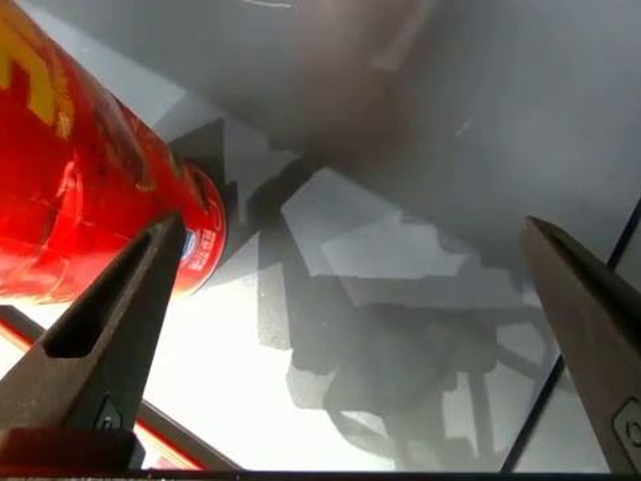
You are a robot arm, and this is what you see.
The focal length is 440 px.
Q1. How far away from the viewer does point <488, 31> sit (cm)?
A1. It's about 21.5 cm away.

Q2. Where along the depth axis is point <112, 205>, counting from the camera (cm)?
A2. Approximately 10.6 cm.

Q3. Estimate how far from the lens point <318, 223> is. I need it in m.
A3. It's about 0.200 m away.

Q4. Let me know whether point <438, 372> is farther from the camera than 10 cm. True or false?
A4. true

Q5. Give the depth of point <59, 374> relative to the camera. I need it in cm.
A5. Around 7.1 cm.

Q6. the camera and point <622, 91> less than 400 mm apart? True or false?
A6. true

